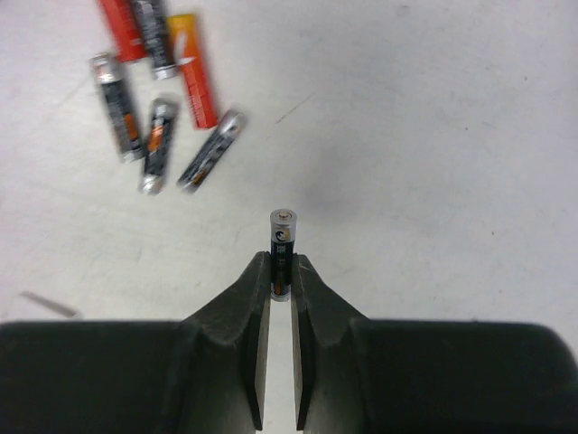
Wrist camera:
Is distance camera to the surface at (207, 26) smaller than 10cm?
no
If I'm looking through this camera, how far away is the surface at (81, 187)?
about 16.8cm
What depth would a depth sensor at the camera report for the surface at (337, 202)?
about 18.5cm
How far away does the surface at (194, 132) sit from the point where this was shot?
about 16.0cm
